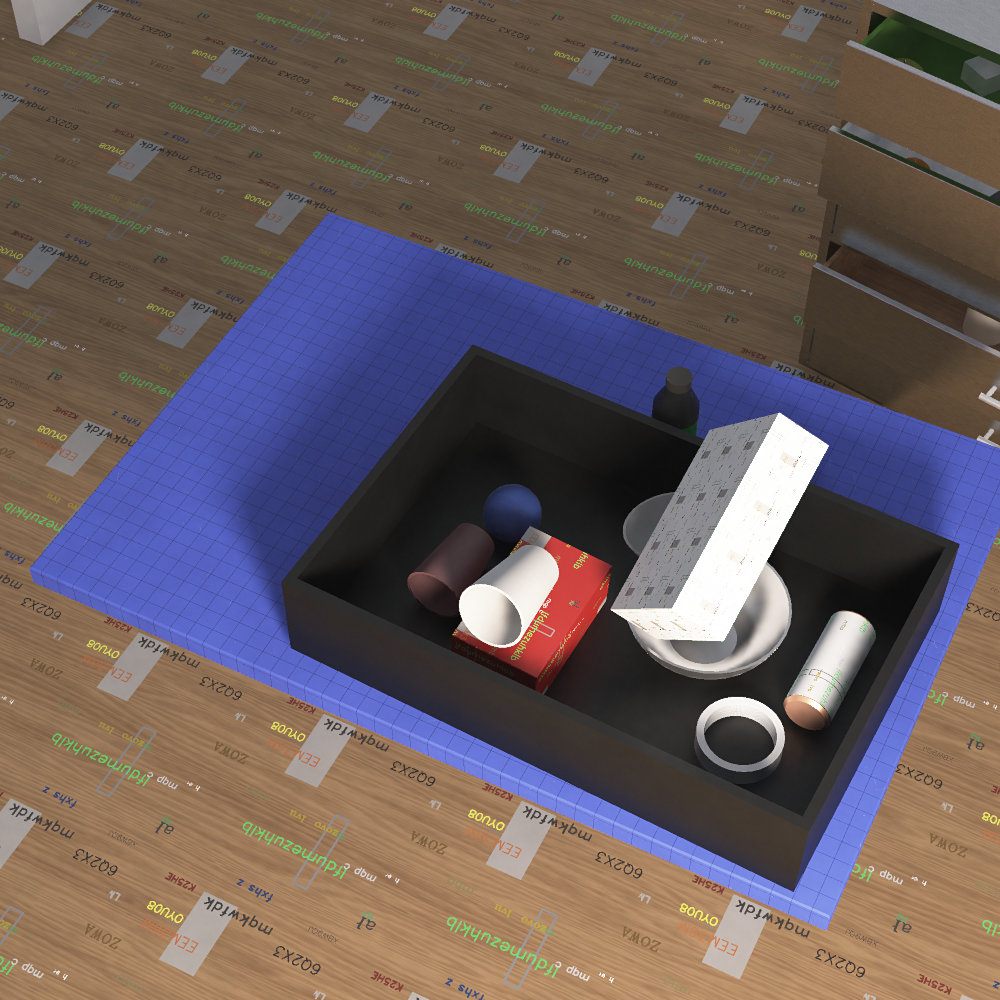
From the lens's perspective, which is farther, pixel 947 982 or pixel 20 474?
pixel 20 474

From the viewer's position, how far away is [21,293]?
347.7 cm

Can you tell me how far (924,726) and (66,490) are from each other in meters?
1.46

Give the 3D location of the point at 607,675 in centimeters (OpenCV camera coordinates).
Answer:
(11.6, 19.0, 203.6)

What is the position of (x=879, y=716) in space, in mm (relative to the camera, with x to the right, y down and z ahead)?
(395, 225, 1956)

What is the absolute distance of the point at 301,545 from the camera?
215.4 cm

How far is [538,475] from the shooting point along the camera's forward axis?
2218mm

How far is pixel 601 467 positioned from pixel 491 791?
76.9 cm

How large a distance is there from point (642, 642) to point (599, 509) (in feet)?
0.80

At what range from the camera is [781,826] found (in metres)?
1.80

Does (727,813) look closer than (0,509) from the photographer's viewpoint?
Yes

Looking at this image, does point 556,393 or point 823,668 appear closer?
point 823,668

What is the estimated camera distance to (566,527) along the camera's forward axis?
7.112ft

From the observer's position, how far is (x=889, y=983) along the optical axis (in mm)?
2607

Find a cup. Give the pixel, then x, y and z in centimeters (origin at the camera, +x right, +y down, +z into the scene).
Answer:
[451,570], at (-5.3, 7.7, 204.4)

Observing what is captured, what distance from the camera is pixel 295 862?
272.5cm

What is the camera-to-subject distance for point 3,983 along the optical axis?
2604 mm

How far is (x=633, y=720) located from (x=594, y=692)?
5.4cm
